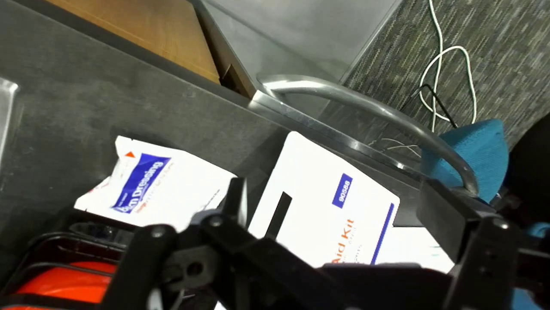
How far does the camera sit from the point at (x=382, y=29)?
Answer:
Close to 1.245 m.
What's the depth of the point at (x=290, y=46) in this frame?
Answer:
That's 1.179 m.
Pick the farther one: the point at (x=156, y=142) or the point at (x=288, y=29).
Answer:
I think the point at (x=288, y=29).
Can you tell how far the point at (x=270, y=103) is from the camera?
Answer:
Depth: 0.362 m.
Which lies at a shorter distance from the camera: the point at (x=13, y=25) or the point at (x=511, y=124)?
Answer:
The point at (x=13, y=25) is nearer.
